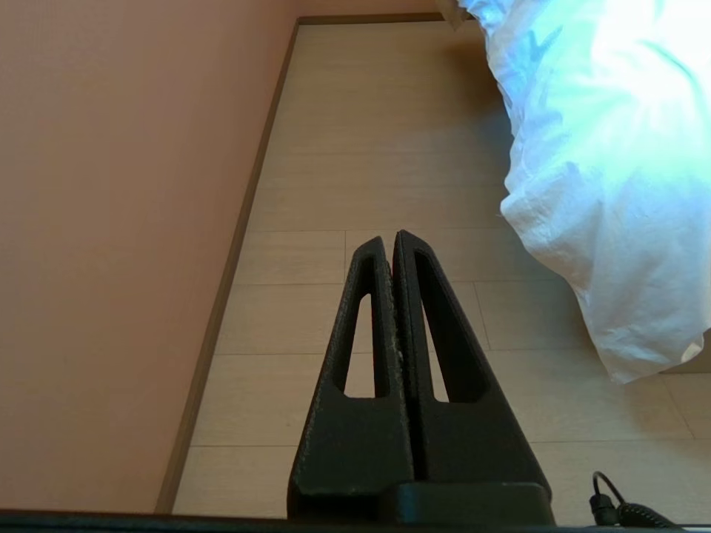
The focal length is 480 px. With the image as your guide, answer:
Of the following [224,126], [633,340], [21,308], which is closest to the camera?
[21,308]

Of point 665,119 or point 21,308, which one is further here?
point 665,119

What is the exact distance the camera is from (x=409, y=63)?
2062mm

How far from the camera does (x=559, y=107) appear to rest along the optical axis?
723mm

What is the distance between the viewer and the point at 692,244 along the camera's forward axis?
547 mm

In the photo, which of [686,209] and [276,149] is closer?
[686,209]

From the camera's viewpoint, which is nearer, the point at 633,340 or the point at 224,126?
the point at 633,340

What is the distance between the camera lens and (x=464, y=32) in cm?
229.8

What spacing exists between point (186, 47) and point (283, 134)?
29.57 inches

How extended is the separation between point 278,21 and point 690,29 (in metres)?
1.555

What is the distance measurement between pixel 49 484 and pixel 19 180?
29.7 centimetres

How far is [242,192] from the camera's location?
1.241 m

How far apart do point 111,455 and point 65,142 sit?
37.5 cm

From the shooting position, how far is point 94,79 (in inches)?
22.15

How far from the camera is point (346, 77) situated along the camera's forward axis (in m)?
1.971

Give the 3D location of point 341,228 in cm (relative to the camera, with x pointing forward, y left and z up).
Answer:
(124.5, 3.8, 9.8)

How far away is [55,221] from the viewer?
48.3 cm

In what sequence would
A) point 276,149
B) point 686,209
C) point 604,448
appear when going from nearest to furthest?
point 686,209 → point 604,448 → point 276,149

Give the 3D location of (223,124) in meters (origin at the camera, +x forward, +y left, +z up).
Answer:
(1.092, 0.301, 0.322)

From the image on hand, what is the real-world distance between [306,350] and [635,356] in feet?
1.872

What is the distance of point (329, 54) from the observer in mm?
2156

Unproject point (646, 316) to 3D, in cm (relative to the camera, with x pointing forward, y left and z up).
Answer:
(61.8, -37.3, -6.4)

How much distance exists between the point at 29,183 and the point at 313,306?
25.97 inches
